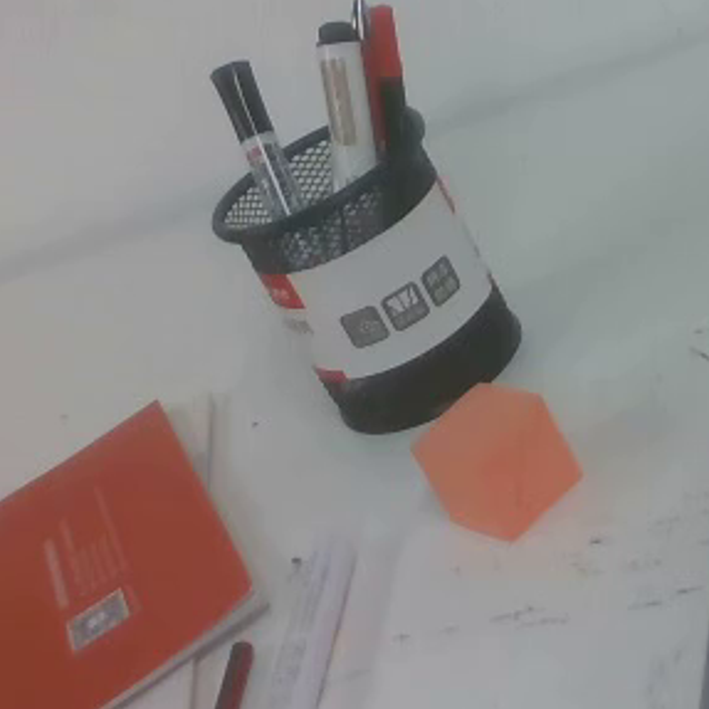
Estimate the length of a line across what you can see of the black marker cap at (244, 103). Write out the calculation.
Real size ≈ 2.9 cm
Edges: (226, 64), (258, 134)
Apparent size = √((258 - 226)² + (134 - 64)²) = 77 px
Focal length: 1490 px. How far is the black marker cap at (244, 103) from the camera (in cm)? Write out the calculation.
Distance = focal length × real size / apparent size = 1490 × 2.9 / 77 = 56.1 cm
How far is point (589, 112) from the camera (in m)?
0.782
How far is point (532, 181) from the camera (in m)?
0.737
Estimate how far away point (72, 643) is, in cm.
53.5
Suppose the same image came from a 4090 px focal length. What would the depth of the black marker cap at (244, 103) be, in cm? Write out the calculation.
Distance = focal length × real size / apparent size = 4090 × 2.9 / 77 = 154.0 cm
